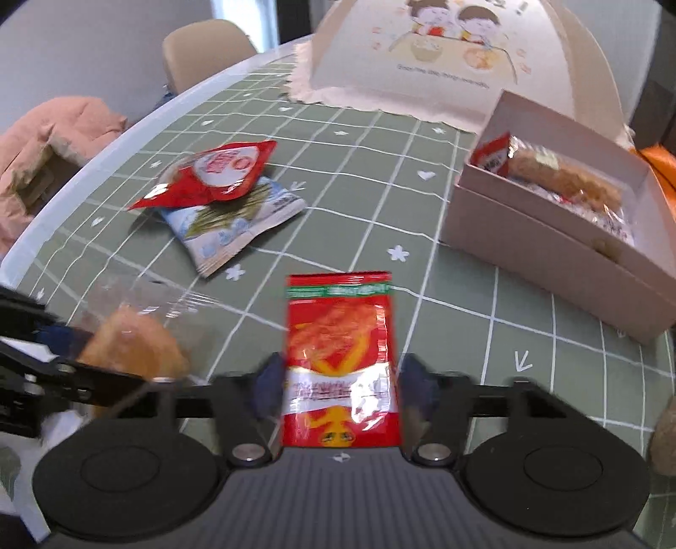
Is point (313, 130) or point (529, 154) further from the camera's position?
point (313, 130)

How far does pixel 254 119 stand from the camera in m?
0.348

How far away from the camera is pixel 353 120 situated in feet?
1.089

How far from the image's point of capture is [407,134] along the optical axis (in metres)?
0.310

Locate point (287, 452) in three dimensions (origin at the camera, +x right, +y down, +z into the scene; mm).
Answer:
(-11, 34, 56)

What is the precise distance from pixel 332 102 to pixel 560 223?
0.327 m

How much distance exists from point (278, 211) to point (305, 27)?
13.127ft

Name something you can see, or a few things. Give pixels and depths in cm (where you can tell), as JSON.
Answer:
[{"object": "pink open box", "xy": [549, 220], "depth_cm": 15.6}, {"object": "red snack packet", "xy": [340, 359], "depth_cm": 14.3}, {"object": "cream mesh food cover", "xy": [444, 59]}]

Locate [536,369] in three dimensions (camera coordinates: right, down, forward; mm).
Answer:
(118, 52, 160)

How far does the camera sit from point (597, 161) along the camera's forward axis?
0.233 m

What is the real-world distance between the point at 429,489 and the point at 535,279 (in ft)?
0.633

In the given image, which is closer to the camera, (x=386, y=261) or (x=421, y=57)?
(x=386, y=261)

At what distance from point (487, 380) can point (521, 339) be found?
38 mm

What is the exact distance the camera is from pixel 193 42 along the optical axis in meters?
0.724

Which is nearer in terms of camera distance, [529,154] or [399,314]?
[399,314]

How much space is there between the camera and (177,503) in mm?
37

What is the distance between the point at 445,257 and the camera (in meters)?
0.210

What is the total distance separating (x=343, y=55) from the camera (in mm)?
351
